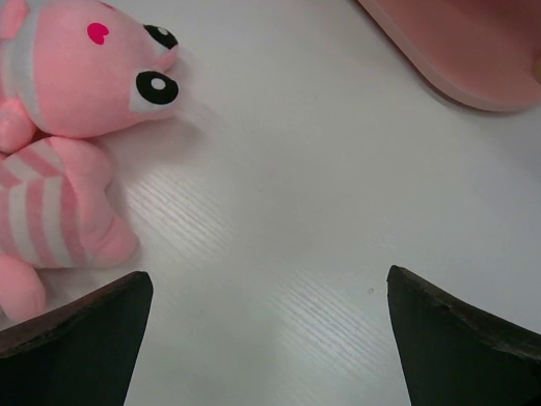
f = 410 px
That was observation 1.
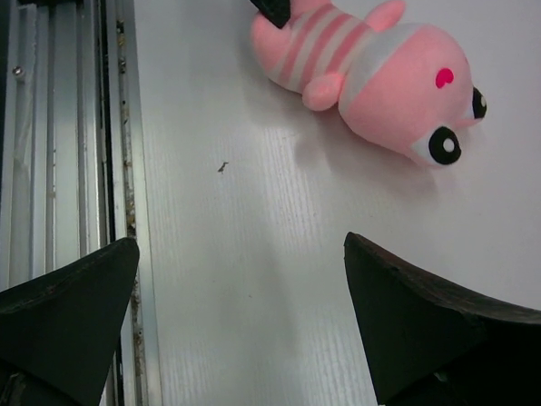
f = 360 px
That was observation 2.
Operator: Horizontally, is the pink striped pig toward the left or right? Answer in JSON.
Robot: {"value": "right"}
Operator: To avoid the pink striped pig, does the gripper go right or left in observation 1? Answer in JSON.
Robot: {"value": "right"}
